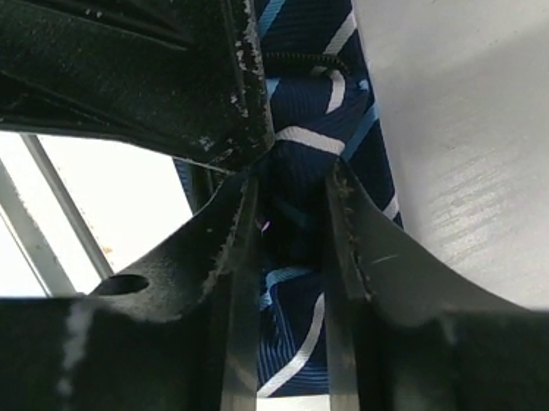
* **range to point (109, 228):** 18.1 cm
* **point (116, 109) distance from viewpoint:** 10.5 cm
* **line length point (479, 198) to point (358, 266):** 8.4 cm
* **camera range to point (533, 289):** 16.3 cm
* **point (479, 198) vs point (391, 288) nearer camera:** Point (391, 288)
* **point (358, 266) distance to camera:** 9.1 cm
